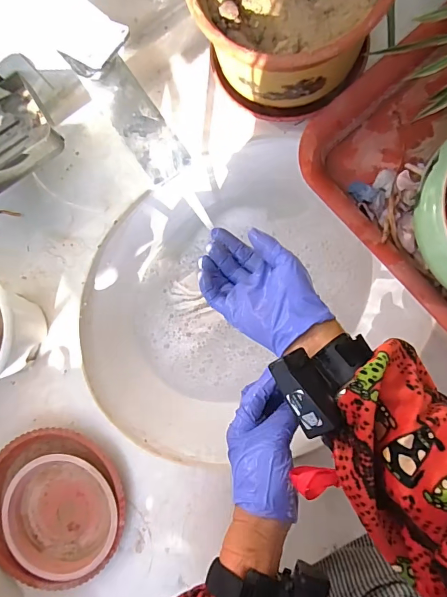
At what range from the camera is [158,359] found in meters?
0.59

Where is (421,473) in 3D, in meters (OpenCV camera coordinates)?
(0.146, 0.129, 0.296)

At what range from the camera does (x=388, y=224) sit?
1.427ft

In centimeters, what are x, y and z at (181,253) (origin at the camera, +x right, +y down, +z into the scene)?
(-6.3, -6.8, 60.5)

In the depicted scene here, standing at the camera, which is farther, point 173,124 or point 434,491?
point 173,124

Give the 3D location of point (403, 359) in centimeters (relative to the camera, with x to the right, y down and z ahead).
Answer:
(15.2, 5.1, 34.0)

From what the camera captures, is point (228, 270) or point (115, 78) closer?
point (115, 78)

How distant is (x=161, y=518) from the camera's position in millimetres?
459

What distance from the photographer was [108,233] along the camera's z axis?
19.73 inches

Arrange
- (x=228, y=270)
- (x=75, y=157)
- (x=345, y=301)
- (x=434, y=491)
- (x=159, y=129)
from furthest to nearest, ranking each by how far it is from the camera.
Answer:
1. (x=345, y=301)
2. (x=75, y=157)
3. (x=228, y=270)
4. (x=159, y=129)
5. (x=434, y=491)

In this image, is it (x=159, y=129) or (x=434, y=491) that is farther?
(x=159, y=129)

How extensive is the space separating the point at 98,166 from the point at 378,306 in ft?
1.35

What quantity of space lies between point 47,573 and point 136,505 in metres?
0.12

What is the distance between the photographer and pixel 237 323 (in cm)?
40.6

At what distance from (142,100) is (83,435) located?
36.5cm

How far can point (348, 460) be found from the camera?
1.039 feet

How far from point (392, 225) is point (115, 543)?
0.47 m

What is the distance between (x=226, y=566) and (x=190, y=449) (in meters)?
0.17

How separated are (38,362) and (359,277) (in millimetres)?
439

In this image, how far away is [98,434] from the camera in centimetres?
46.8

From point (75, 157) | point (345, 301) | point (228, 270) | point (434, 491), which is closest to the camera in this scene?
point (434, 491)

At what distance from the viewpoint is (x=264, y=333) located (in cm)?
38.2

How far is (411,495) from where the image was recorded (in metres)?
0.29
